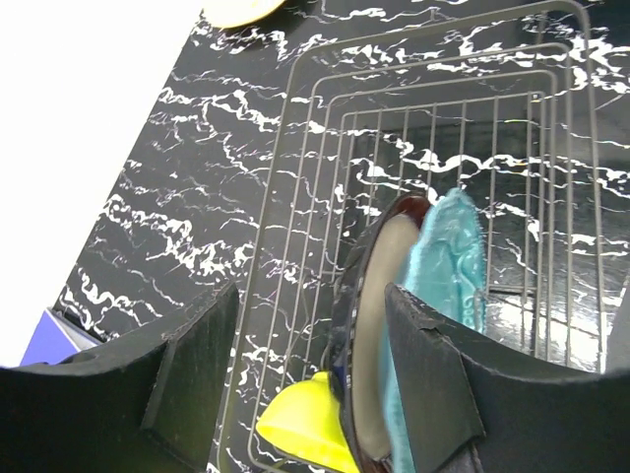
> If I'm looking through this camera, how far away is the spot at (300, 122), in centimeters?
51.3cm, roughly.
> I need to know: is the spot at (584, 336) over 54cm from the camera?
No
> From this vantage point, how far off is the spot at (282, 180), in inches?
Roughly 19.7in.
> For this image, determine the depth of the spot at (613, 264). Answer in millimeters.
The camera is 323mm from the spot at (613, 264).
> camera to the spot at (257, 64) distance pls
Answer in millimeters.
582mm or so.
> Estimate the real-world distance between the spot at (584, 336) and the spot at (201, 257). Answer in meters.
Around 0.436m.
